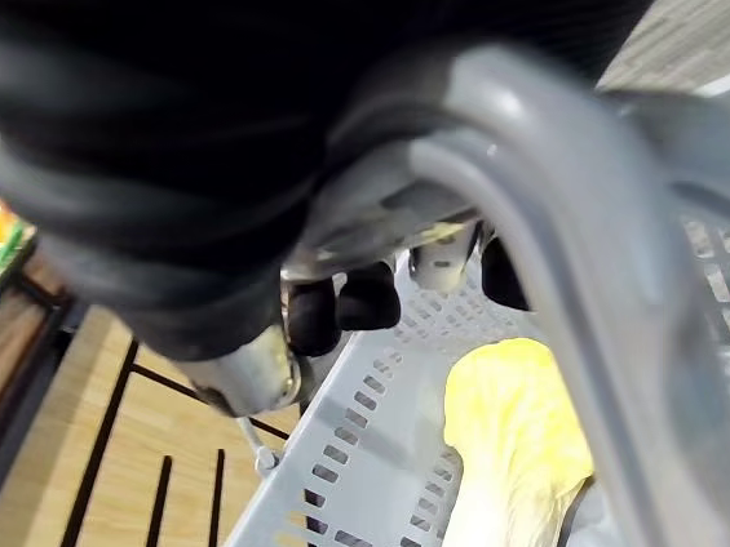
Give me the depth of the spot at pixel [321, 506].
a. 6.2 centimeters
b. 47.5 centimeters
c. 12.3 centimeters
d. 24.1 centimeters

d

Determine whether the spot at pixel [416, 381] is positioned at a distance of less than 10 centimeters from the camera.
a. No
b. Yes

a

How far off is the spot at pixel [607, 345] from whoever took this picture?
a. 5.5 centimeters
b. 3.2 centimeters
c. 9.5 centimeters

a

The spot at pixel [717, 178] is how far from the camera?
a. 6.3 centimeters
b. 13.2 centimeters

a

